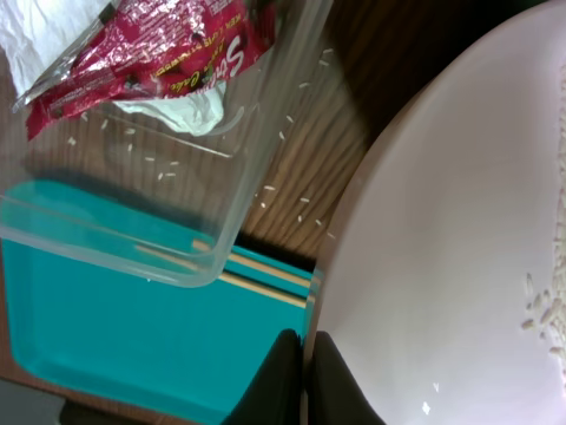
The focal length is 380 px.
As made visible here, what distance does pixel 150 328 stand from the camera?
38.1 centimetres

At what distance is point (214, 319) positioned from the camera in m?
0.359

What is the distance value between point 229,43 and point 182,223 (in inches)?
6.02

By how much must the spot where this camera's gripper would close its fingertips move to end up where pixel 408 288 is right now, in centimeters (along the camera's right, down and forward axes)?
(3.1, -1.3, 1.3)

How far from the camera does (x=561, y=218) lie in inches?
4.75

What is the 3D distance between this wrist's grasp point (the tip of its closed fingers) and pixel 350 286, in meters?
0.020

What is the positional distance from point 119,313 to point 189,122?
230 millimetres

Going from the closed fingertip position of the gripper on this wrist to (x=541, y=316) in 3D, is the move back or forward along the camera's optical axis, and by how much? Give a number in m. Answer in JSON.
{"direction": "forward", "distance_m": 0.029}

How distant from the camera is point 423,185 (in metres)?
0.102

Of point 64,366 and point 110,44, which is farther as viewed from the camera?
point 64,366

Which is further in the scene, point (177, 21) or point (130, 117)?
point (130, 117)

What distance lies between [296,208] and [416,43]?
130 mm

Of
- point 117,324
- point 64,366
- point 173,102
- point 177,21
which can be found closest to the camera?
point 177,21

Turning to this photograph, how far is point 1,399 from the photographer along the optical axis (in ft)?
1.572

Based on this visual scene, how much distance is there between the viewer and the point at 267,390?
64 mm

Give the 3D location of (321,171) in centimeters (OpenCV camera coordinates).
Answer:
(2.6, -2.7, 25.1)

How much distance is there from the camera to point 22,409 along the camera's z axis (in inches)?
18.97

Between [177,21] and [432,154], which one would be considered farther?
[177,21]

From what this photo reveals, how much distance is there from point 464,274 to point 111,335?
379 mm

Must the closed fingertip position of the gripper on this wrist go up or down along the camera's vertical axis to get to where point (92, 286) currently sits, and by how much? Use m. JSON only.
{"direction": "down", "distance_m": 0.032}

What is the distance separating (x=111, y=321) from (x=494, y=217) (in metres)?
0.370

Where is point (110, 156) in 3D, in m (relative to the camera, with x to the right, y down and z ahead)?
(-0.117, -0.038, 0.266)

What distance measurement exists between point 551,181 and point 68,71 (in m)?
0.212

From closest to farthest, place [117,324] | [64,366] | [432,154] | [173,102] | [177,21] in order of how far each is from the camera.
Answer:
[432,154], [177,21], [173,102], [117,324], [64,366]

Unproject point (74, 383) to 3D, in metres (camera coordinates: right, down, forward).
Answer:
(-0.237, 0.194, 0.447)

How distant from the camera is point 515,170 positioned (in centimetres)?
11.1

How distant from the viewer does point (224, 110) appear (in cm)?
23.1
